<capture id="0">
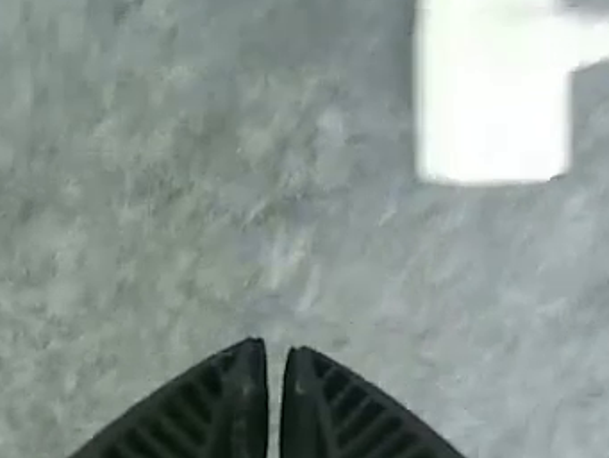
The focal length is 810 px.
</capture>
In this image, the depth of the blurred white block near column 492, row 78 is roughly 7.5 inches.
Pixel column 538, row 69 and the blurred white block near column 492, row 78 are 0.4 inches apart.
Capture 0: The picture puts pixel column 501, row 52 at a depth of 7.5 inches.
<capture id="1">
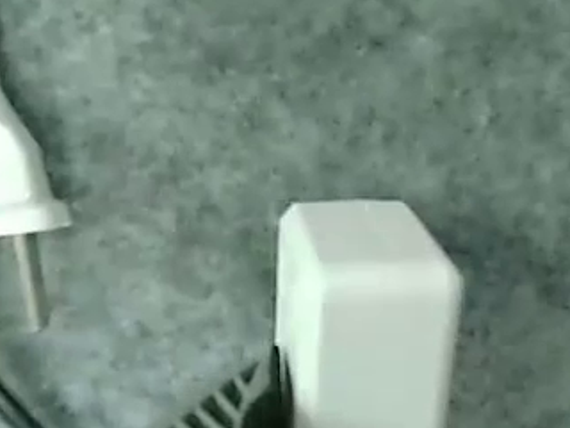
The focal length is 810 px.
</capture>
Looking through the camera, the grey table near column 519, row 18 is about 4.5 inches away.
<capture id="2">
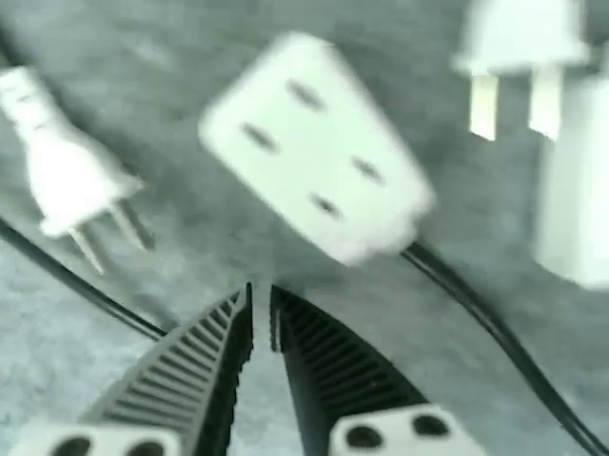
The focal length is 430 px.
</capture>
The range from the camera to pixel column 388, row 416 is 2.8 inches.
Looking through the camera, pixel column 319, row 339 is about 3.9 inches away.
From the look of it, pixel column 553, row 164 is 4.0 inches from the camera.
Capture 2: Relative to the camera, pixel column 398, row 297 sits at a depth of 4.8 inches.
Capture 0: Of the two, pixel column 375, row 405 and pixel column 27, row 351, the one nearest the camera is pixel column 375, row 405.
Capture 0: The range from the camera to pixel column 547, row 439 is 8.5 inches.
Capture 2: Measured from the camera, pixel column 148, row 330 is 4.9 inches away.
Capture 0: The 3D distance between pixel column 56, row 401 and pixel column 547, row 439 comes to 5.1 inches.
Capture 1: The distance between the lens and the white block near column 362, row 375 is 4.3 inches.
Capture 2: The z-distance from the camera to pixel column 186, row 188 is 4.2 inches.
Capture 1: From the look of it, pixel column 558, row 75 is 4.6 inches from the camera.
